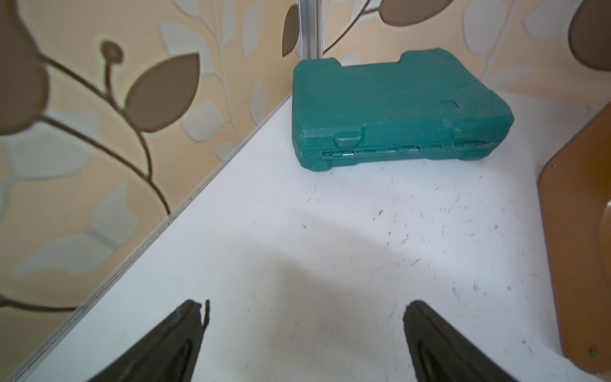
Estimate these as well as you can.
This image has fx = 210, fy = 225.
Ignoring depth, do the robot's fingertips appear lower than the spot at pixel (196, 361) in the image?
No.
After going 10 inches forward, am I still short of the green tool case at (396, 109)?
No.
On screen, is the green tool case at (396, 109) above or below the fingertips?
Above.
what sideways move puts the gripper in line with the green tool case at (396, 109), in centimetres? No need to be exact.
10 to the right
